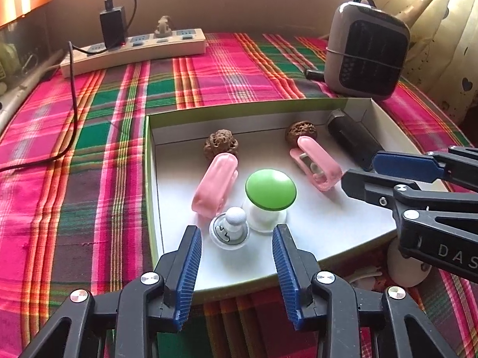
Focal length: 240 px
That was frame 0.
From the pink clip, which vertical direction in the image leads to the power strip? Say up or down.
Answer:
Up
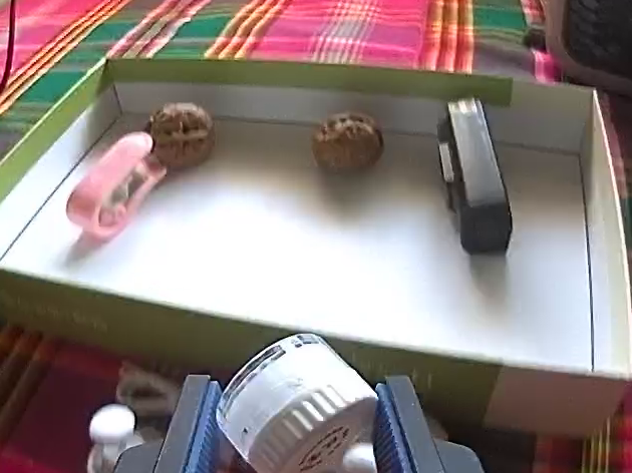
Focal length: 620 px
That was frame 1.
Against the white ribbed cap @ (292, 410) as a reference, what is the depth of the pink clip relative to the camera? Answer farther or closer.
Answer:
Farther
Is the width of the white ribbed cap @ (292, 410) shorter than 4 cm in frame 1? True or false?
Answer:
True
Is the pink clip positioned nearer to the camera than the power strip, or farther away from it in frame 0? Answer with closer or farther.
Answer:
Closer
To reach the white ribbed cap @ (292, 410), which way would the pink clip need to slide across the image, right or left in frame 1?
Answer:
Right
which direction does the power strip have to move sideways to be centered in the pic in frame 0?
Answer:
Right
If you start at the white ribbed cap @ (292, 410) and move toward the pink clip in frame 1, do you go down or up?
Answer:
Up
